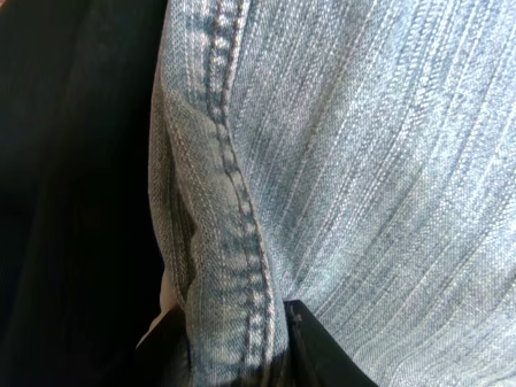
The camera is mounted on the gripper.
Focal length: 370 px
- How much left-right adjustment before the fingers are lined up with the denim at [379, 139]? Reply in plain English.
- For the fingers to line up with the denim at [379, 139], the hand should shift 3.3 centimetres right.
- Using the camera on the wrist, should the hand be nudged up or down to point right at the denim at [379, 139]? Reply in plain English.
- To face the denim at [379, 139] head-on, the arm should shift in its camera frame up.
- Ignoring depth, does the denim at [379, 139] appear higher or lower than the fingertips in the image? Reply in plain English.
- In the image, the denim at [379, 139] appears higher than the fingertips.
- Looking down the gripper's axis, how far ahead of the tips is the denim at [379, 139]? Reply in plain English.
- Along the gripper's pointing direction, the denim at [379, 139] lies ahead of the fingertips by 1.2 centimetres.
